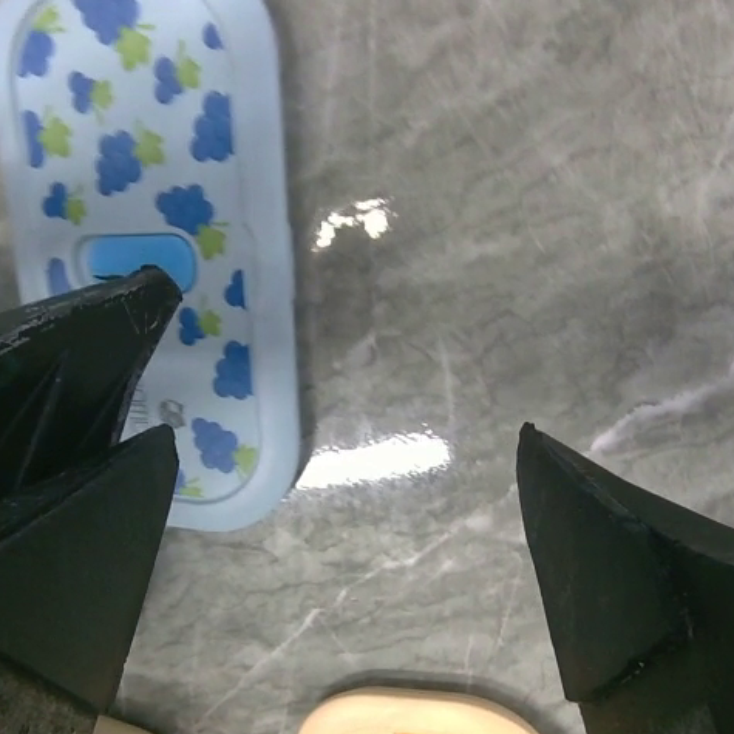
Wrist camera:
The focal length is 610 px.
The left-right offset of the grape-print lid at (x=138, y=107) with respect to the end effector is 64 millimeters to the left.
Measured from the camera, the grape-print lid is 183 millimeters away.
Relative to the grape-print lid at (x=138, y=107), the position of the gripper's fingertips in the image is lower.
